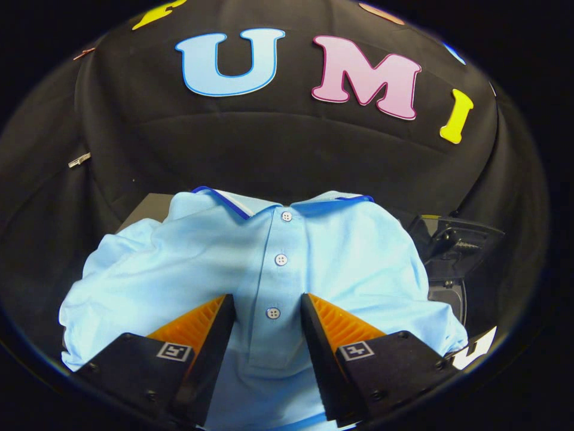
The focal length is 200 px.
Prompt: Give me the range from the camera to point (338, 160). [cm] Tell me briefly.
Response: 65.3 centimeters.

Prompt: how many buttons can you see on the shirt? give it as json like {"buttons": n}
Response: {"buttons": 3}

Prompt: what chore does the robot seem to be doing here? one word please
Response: folding

Prompt: Point (273, 123) is how far from the camera? [cm] Answer in a sentence.
Response: Its depth is about 55.2 centimeters.

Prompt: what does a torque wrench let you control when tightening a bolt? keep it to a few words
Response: how tightly it's turned

Prompt: Going by depth from the camera, is point (291, 278) the nearer one relative to point (391, 109)? True or false?
Response: True

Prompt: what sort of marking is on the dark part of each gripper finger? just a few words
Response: a small white square symbol

Prompt: Is the lowest button near (272, 312) further away from the camera than point (326, 108)? True or false?
Response: False

